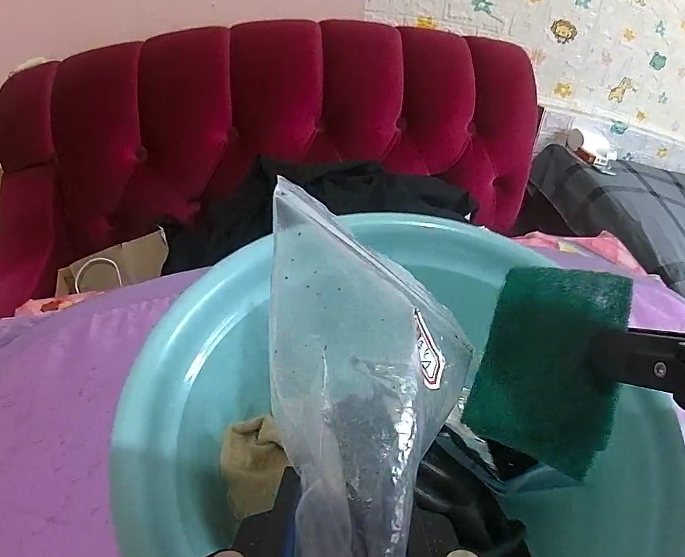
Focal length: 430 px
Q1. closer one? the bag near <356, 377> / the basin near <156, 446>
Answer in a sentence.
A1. In this photo, of the bag near <356, 377> and the basin near <156, 446>, the one closer to the camera is the bag.

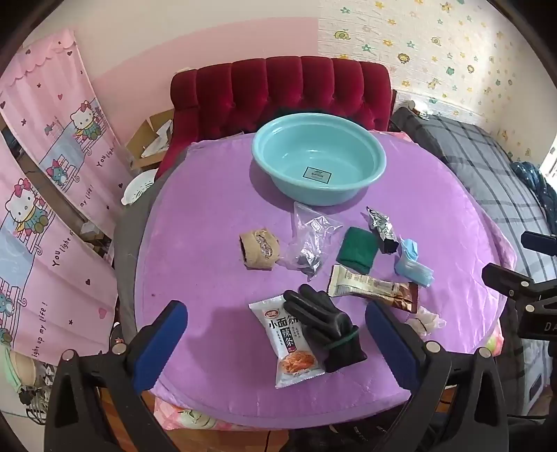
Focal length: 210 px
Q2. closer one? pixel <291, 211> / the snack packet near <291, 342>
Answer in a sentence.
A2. In this photo, of pixel <291, 211> and the snack packet near <291, 342>, the one closer to the camera is the snack packet near <291, 342>.

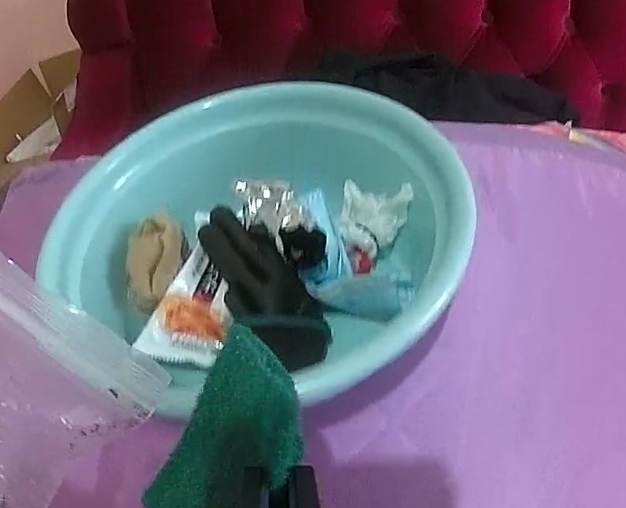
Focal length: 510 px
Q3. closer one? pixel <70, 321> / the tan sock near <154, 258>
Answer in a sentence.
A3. In this photo, of pixel <70, 321> and the tan sock near <154, 258>, the one closer to the camera is pixel <70, 321>.

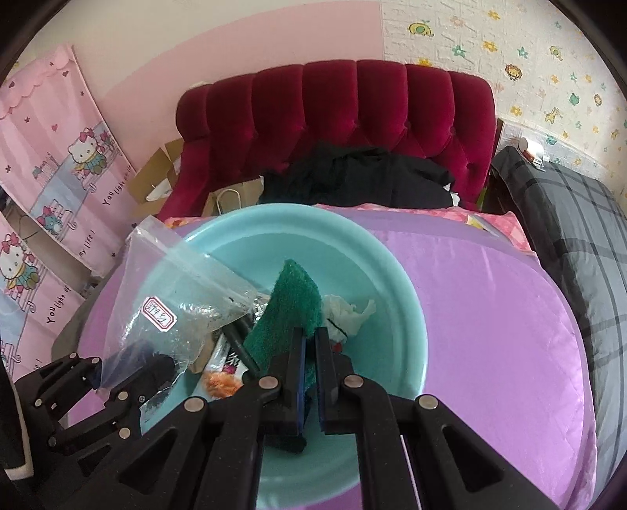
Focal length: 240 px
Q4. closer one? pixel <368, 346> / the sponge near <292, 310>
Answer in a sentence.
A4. In this photo, of pixel <368, 346> and the sponge near <292, 310>, the one closer to the camera is the sponge near <292, 310>.

